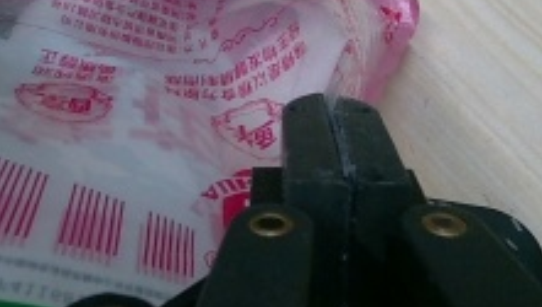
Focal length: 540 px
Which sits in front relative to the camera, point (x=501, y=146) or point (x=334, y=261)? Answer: Point (x=334, y=261).
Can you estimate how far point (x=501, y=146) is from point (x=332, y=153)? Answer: 0.172m.
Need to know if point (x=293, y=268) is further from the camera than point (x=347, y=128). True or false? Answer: False.
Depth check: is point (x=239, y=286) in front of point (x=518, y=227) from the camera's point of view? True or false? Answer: True.
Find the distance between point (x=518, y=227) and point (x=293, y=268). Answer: 0.094m.
